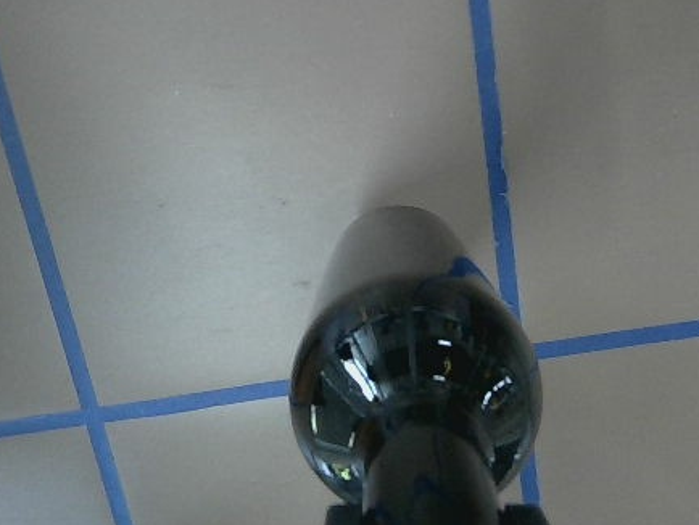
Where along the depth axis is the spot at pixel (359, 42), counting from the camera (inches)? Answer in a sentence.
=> The depth is 14.4 in.
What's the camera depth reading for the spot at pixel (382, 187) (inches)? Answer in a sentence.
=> It's about 15.1 in away.
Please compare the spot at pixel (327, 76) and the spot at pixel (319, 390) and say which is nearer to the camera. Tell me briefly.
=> the spot at pixel (319, 390)
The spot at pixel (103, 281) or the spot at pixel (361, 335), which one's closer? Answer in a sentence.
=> The spot at pixel (361, 335) sits closer.
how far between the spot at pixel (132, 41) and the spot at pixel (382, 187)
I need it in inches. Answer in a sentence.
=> It comes to 5.5 in.
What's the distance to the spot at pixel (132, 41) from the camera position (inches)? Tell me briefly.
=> Close to 14.5 in.
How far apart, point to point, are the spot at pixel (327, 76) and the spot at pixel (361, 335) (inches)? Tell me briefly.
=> About 7.9 in, straight-line.
